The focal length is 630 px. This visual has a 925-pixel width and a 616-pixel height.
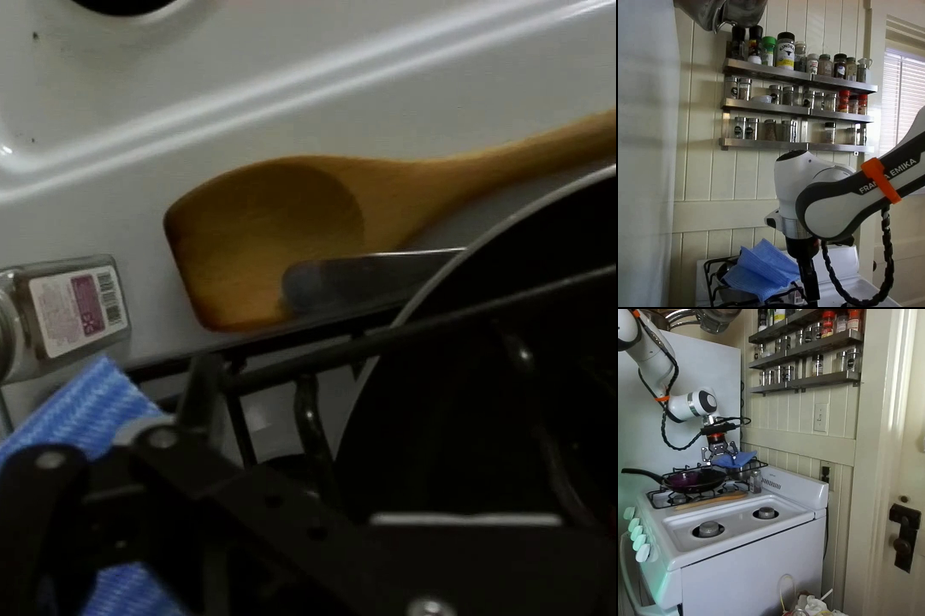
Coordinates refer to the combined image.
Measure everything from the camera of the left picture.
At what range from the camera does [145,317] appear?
29.8cm

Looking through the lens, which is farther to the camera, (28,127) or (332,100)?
(28,127)

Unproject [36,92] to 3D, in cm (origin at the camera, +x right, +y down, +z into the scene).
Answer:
(-13.9, -11.1, 31.4)

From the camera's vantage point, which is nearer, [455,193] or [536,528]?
[536,528]

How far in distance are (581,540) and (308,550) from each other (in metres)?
0.04

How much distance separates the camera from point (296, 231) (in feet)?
0.89

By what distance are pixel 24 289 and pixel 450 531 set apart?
18.0cm

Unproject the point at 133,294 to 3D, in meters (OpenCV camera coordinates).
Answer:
(-0.084, -0.006, 0.297)

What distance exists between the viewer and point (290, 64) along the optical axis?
0.962 ft

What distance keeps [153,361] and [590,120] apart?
0.708 ft

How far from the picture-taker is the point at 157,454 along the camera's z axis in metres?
0.11

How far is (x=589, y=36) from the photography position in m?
0.26

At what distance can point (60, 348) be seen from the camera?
9.21 inches

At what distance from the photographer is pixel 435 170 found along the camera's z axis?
258mm

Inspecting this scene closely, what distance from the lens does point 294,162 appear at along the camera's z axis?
10.37 inches

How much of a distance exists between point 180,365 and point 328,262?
0.299ft

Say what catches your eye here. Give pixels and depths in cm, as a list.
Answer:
- wooden spoon (266, 239): 27.3 cm
- metal utensil (369, 278): 26.3 cm
- spice jar (78, 309): 25.1 cm

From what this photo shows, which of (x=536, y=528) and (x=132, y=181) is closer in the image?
(x=536, y=528)
